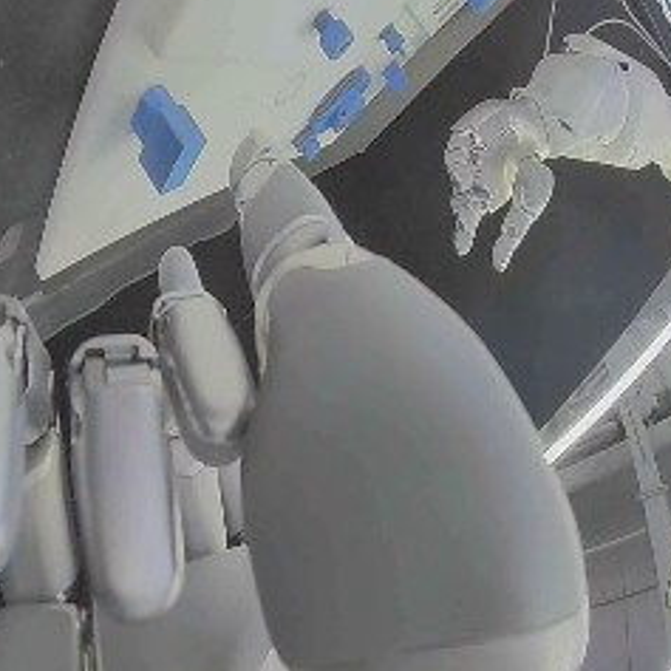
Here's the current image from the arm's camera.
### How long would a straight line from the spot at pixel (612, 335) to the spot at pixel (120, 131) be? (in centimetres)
167.7 centimetres

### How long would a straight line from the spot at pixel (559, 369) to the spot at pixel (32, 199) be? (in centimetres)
160.3 centimetres

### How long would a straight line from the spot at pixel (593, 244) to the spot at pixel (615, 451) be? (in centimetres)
208.3 centimetres

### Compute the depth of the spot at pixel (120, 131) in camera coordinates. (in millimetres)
114 millimetres

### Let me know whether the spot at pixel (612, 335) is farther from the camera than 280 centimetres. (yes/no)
no

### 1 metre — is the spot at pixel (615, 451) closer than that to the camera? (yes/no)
no

